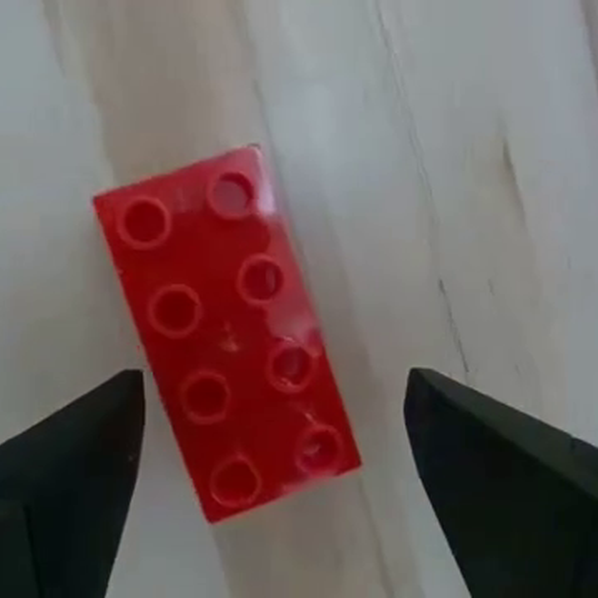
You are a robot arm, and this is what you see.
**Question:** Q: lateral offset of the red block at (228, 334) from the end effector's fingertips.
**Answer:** For the red block at (228, 334): 1.0 cm left.

